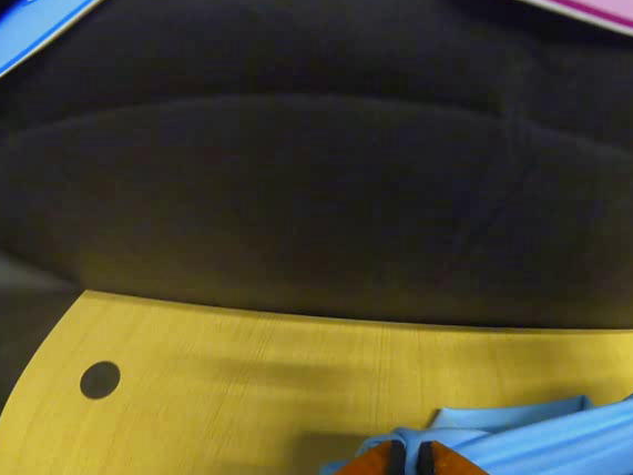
- the wooden desk at (173,414) z distance from camera: 26.1 cm
- the spot at (203,101) to the wooden desk at (173,414) straight line: 27.2 cm
- d(the spot at (564,432), the spot at (213,471)): 24.6 cm
- the spot at (456,31) distance to camera: 13.1 cm
